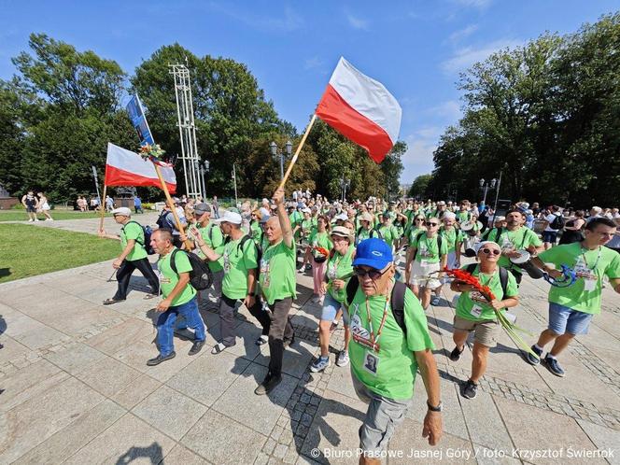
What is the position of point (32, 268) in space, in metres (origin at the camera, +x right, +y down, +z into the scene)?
(-8.38, 1.08, 7.29)

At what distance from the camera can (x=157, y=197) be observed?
3544 cm

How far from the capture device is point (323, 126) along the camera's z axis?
32312mm

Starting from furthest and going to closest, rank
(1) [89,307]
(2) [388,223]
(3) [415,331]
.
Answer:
(2) [388,223]
(1) [89,307]
(3) [415,331]

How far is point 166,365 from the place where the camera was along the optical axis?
3447 mm

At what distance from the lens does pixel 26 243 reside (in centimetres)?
1021

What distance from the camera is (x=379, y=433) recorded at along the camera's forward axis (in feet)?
6.04

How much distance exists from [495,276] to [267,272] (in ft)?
9.31

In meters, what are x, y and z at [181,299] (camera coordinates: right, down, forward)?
(-1.82, 0.95, 3.43)

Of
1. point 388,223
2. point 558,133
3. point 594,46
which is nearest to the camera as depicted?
point 388,223

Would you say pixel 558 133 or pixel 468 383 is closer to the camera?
pixel 468 383

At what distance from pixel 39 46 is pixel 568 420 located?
54636 millimetres

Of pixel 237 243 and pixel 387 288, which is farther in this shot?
pixel 237 243

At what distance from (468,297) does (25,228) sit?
20083mm

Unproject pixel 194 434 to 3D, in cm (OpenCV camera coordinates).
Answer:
(-119, 209, 250)

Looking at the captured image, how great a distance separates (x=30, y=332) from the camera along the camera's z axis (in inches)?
163

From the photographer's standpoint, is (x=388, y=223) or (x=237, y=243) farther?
(x=388, y=223)

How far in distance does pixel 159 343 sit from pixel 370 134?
15.5ft

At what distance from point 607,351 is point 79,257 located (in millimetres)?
13918

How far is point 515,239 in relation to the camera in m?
4.36

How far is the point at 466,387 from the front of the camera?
3.05 m

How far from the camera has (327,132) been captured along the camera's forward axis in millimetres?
33000

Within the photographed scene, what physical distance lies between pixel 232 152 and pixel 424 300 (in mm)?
35991
